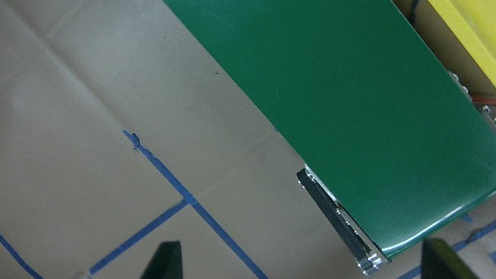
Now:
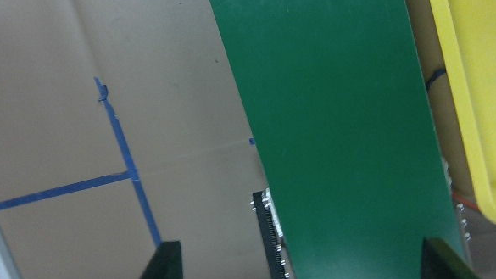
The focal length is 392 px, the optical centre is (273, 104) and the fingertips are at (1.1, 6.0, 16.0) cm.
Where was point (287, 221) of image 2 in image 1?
[334, 185]
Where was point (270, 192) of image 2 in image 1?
[308, 166]
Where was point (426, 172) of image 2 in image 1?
[440, 90]
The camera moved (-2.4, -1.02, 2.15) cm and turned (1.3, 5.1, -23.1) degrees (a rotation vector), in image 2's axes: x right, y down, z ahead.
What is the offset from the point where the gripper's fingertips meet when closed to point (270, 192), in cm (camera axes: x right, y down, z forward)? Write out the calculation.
Same point in image 1: (308, 166)
Lens distortion: small
Without the rotation = (308, 166) rotated by (-1.3, -5.1, 23.1) degrees = (245, 177)
Shift in x = 245 - 270 = -25 px
Pixels from centre = 245 - 273 = -28 px
Depth = (focal length * move right - pixels from centre * move ahead) / shift = (392 * (-2.4) - (-28) * 2.15) / (-25) = (-940.8 - (-60.2)) / (-25) = -880.6 / (-25) = 35.2 cm
Right of the camera ~ -0.4 cm
Down from the camera ~ 8.0 cm
From the fingertips = (right, down, depth) - fingertips = (-0.4, 8.0, 35.2) - (1.1, 6.0, 16.0) = (-1.5, 2.0, 19.2) cm
Between the fingers? no
